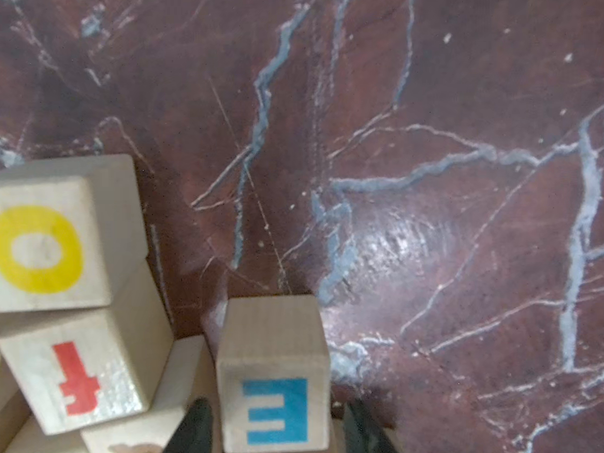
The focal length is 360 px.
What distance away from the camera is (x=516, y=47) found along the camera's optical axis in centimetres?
10.2

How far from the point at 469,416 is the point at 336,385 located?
53 mm

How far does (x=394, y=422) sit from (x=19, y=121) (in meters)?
0.156

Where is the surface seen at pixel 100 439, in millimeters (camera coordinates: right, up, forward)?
(-54, -53, 96)

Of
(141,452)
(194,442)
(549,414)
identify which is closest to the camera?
(194,442)

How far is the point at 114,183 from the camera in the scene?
8.8 cm

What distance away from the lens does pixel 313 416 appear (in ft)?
0.326

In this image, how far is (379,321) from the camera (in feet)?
0.417

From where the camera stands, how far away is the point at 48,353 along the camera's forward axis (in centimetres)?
8.6

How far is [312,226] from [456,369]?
74 millimetres

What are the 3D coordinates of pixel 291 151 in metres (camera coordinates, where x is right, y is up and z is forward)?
(-0.003, 0.021, 0.106)

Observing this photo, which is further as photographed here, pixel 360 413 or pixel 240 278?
pixel 240 278

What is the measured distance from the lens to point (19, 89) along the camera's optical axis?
0.305ft

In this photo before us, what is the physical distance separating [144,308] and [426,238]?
0.088 meters

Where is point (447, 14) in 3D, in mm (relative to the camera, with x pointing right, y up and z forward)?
(39, 53, 98)

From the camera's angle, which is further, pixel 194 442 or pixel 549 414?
pixel 549 414

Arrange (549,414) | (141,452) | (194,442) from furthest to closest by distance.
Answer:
(549,414)
(141,452)
(194,442)

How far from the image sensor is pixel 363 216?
11.4 cm

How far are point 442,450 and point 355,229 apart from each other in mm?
95

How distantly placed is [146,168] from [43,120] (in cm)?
3.0

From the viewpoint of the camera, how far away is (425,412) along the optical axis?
142mm

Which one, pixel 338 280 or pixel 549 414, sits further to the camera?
pixel 549 414

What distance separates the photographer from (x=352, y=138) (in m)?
0.106
